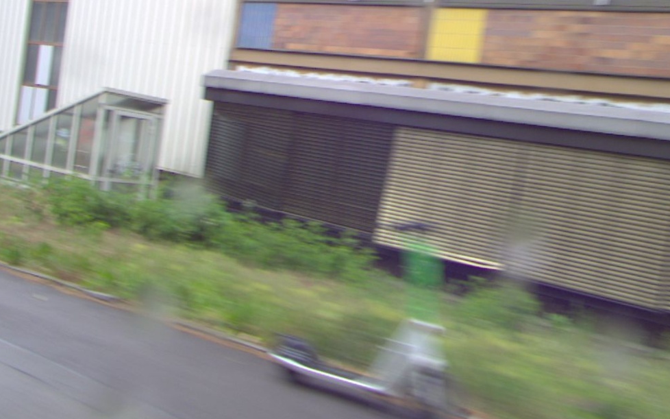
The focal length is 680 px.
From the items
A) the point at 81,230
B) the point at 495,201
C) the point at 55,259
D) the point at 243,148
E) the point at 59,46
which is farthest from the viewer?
the point at 59,46

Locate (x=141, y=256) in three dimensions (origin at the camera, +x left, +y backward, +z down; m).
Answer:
(2.32, -8.45, 0.55)

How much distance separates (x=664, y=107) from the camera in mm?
10063

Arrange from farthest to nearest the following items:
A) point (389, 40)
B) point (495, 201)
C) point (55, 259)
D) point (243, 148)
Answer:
point (243, 148) → point (389, 40) → point (495, 201) → point (55, 259)

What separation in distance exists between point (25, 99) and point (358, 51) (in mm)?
11735

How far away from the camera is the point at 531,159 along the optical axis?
420 inches

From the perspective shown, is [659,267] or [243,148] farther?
[243,148]

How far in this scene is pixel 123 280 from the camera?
6658 mm

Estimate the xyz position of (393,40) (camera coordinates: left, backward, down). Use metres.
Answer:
(-1.15, -12.95, -3.13)

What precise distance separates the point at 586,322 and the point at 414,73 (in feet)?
17.8

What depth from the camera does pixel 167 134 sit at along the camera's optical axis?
54.6 ft

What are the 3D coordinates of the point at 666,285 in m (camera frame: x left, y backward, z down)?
(-4.81, -9.43, 1.06)

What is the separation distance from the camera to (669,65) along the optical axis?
9.96 metres

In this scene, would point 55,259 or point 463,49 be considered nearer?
point 55,259

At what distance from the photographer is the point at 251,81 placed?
46.4ft

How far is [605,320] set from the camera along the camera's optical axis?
10507mm

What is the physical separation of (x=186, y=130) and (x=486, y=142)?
7910mm

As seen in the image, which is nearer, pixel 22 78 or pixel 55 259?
pixel 55 259

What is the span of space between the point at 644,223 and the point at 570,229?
3.69 feet

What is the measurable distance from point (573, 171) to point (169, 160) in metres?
9.94

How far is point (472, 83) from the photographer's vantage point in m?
12.0

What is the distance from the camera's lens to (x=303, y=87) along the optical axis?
523 inches

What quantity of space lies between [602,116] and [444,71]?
10.7ft
